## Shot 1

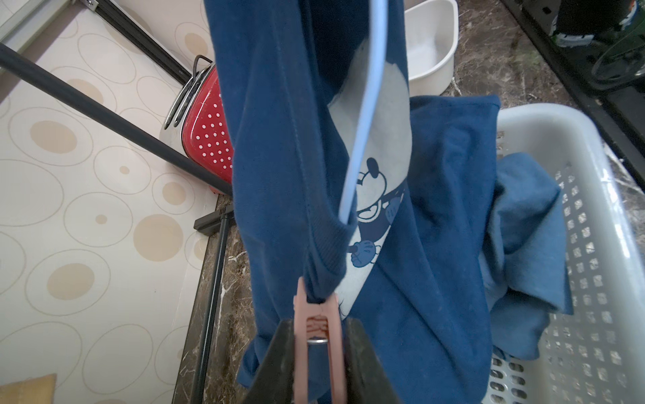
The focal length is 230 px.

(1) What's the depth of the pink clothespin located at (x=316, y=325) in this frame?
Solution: approximately 0.090 metres
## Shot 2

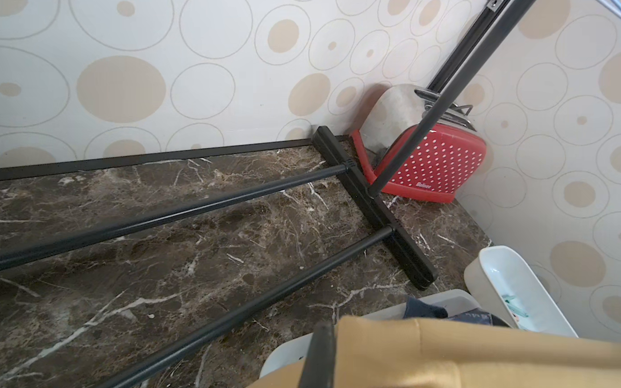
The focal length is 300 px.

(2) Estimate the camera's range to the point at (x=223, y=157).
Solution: approximately 0.567 metres
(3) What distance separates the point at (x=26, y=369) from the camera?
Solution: approximately 0.317 metres
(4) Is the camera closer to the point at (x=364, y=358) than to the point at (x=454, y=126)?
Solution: yes
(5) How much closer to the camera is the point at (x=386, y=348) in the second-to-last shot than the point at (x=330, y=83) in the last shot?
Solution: 0.448 metres
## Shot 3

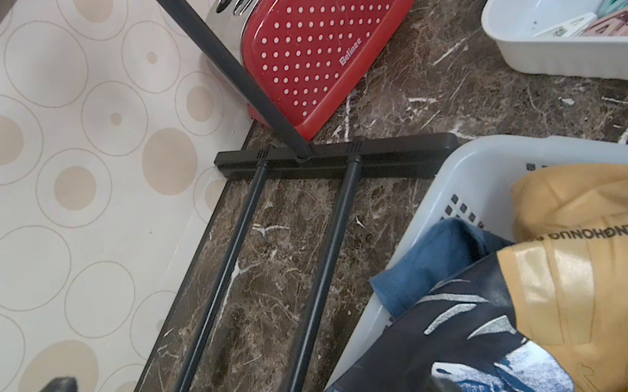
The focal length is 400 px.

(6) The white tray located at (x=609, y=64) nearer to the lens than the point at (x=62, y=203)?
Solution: yes
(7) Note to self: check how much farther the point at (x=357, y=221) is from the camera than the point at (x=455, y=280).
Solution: approximately 0.269 metres
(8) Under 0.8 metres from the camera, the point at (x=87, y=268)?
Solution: yes
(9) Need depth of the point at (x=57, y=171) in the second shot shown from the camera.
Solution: approximately 0.441 metres
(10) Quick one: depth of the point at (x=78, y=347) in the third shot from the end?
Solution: approximately 0.384 metres
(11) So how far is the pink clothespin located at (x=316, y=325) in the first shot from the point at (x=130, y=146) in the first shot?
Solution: approximately 0.642 metres
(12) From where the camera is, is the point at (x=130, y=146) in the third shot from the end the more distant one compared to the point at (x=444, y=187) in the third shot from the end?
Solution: yes
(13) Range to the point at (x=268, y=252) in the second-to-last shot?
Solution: approximately 0.487 metres
